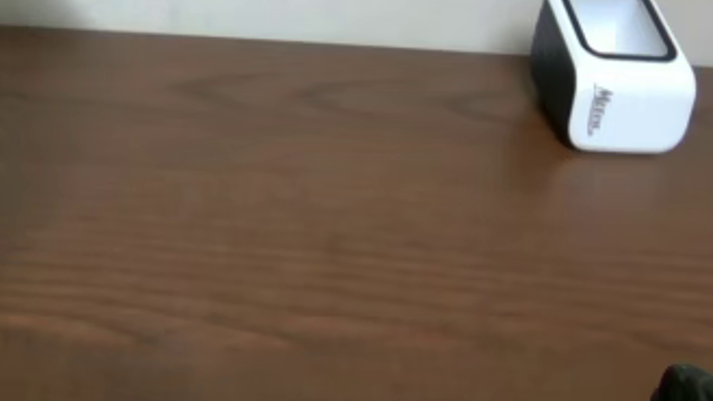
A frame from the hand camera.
**Is the point at column 317, row 285 in excess of 450 mm from the lens? Return a boolean.**
false

**Is the point at column 40, row 217 in excess of 200 mm from the lens? Return a boolean.**
true

**Is the point at column 532, row 373 in excess of 500 mm from the lens? Return a boolean.**
false

